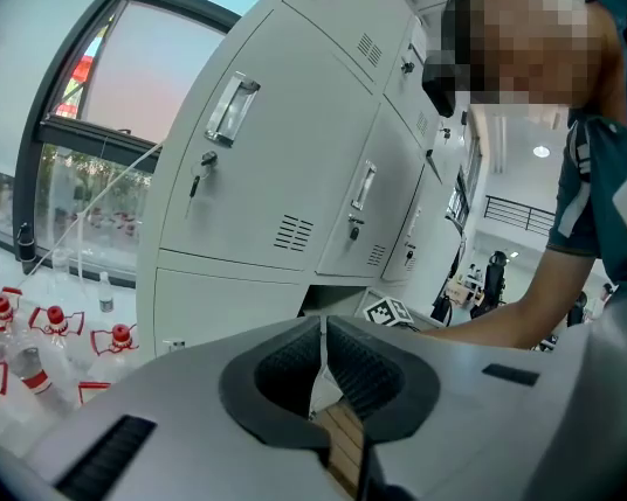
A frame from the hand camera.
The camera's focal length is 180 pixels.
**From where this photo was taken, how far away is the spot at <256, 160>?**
24.8 cm

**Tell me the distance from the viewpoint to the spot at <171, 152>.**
17.9 cm

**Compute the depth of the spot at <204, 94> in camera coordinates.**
16.6 cm

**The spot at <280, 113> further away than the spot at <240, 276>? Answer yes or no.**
no

